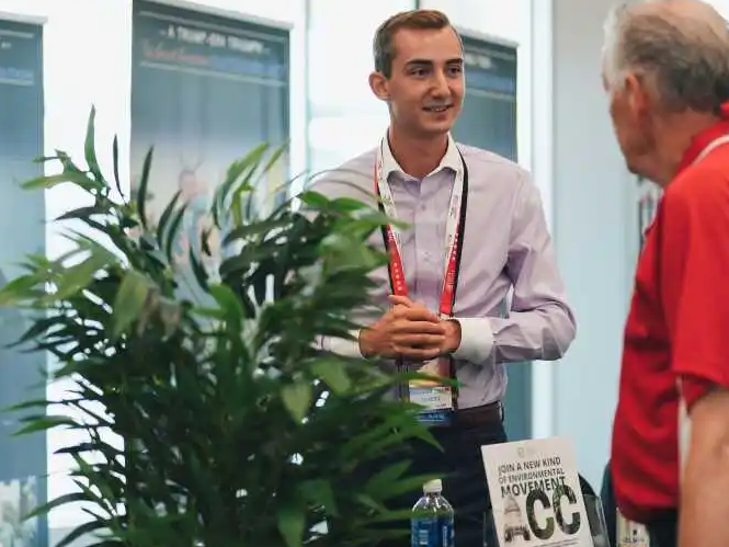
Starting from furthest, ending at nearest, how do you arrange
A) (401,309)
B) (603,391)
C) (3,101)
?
(603,391)
(3,101)
(401,309)

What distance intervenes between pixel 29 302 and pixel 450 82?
3.71 feet

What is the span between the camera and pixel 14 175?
11.6 ft

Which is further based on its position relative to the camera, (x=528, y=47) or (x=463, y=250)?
(x=528, y=47)

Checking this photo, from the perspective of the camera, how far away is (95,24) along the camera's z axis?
515cm

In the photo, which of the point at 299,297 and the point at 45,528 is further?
the point at 45,528

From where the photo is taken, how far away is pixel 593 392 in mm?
5257

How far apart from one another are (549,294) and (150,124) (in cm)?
151

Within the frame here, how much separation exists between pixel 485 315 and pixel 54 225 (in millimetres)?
2091

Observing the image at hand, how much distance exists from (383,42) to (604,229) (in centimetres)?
250

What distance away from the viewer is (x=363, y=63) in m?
6.73

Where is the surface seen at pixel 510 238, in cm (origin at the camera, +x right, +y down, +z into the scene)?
(33, -8, 294)

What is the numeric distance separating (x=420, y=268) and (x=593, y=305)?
254 centimetres

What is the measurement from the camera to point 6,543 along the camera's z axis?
348cm

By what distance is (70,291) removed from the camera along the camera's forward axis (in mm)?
1712

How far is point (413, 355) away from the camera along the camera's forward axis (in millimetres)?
2604

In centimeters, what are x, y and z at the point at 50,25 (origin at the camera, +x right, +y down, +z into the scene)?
(-117, -93, 495)

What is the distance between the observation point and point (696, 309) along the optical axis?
1.57 meters

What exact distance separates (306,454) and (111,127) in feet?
11.6

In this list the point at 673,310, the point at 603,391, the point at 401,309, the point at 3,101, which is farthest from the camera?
the point at 603,391

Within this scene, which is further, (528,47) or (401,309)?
(528,47)

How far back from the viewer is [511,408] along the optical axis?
5184mm

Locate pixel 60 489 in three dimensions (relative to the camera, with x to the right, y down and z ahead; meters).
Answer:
(-1.02, 0.73, 4.52)
